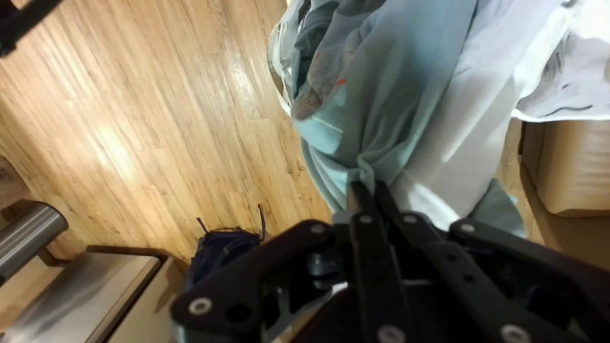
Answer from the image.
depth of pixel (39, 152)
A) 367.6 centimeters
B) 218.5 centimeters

B

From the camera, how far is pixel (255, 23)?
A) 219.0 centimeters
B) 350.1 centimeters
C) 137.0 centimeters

C

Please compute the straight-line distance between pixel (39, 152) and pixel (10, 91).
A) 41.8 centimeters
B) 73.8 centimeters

A

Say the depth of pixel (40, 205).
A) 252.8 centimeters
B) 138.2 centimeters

A

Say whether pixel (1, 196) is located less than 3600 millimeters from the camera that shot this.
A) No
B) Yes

B

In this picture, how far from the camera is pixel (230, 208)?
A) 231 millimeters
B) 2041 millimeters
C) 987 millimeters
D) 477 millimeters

B

